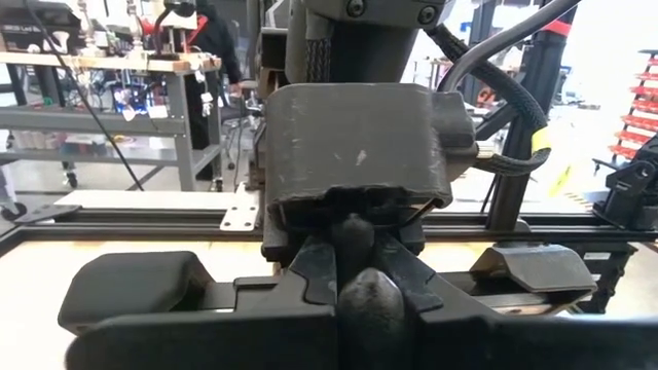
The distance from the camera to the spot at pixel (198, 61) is 73.2 in.
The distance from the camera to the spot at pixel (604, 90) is 137.0 in.
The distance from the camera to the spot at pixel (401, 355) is 2.4 in.
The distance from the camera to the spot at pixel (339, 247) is 3.5 in.
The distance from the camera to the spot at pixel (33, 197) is 90.7 in.
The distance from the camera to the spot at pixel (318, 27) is 5.0 in.
